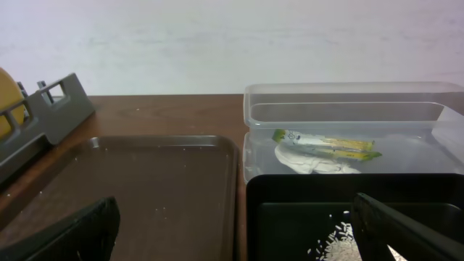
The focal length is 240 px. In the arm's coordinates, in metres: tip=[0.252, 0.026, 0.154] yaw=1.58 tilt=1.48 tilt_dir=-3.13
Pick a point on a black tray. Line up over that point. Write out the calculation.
Black tray: pixel (291, 192)
Where the gripper would land: below the image
Offset right in the image ≈ 0.066 m
Offset up in the image ≈ 0.155 m
Image right, in the arm's axes = (cos(yaw), sin(yaw)) = (cos(1.58), sin(1.58)) = (-0.009, 1.000)
Image up, in the arm's axes = (-sin(yaw), cos(yaw)) = (-1.000, -0.009)
Move = offset right * image right + offset up * image up = 0.066 * (-0.009, 1.000) + 0.155 * (-1.000, -0.009) = (-0.156, 0.065) m
New position = tip + move = (0.252, 0.026) + (-0.156, 0.065) = (0.096, 0.091) m
Distance to move = sqrt((-0.156)^2 + 0.065^2) = 0.169 m
Lined up before moving (within 0.02 m)? 0.169 >= 0.02, so no
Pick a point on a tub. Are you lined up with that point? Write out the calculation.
Tub: pixel (348, 115)
Where the gripper would land: below the image
Offset right in the image ≈ 0.185 m
Offset up in the image ≈ 0.281 m
Image right, in the arm's axes = (cos(yaw), sin(yaw)) = (cos(1.58), sin(1.58)) = (-0.009, 1.000)
Image up, in the arm's axes = (-sin(yaw), cos(yaw)) = (-1.000, -0.009)
Move = offset right * image right + offset up * image up = 0.185 * (-0.009, 1.000) + 0.281 * (-1.000, -0.009) = (-0.283, 0.182) m
New position = tip + move = (0.252, 0.026) + (-0.283, 0.182) = (-0.031, 0.208) m
Distance to move = sqrt((-0.283)^2 + 0.182^2) = 0.336 m
Lined up (within 0.02 m)? 0.336 >= 0.02, so no
